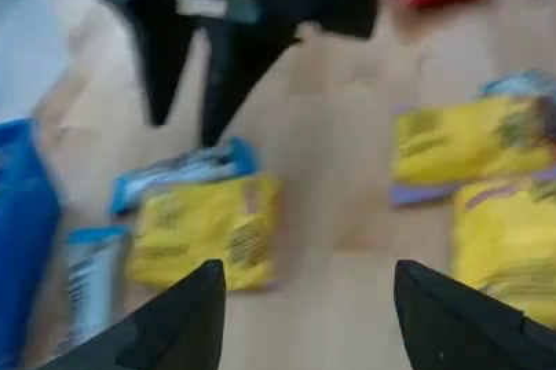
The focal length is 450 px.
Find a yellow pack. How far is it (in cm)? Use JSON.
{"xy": [204, 222], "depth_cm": 23.0}
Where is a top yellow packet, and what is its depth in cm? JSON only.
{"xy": [476, 140], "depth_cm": 21.9}
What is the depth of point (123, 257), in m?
0.25
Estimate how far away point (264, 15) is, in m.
0.20
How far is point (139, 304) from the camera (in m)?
0.23
